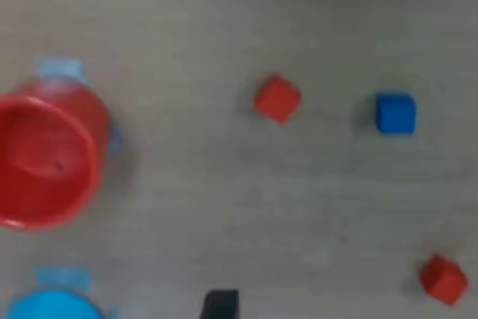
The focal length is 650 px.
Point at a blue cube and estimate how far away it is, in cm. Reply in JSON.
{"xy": [394, 107], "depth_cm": 48.1}
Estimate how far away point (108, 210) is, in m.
0.515
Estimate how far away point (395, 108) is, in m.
0.481
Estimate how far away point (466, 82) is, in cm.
50.7
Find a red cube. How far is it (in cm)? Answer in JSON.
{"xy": [276, 101], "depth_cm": 47.3}
